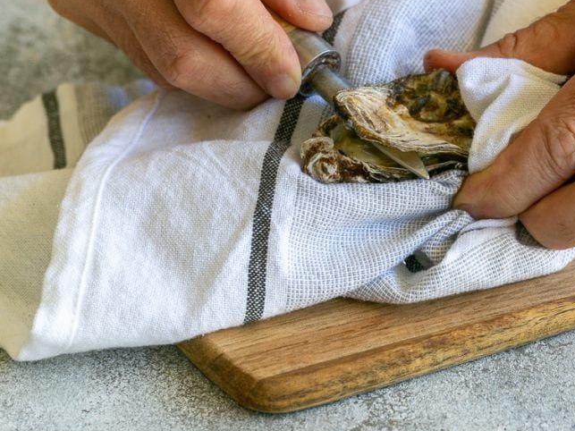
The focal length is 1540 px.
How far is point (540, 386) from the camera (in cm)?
59.2
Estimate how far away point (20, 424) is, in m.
0.59
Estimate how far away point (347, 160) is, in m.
0.60
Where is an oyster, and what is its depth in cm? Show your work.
Position in the image: (393, 128)
Edge pixels: (300, 156), (465, 107)
Apparent size = √((465 − 300)² + (156 − 107)²) = 172 px
Real size ≈ 6.8 cm
Depth = focal length × real size ÷ apparent size = 1540 × 6.8 ÷ 172 = 60.9 cm
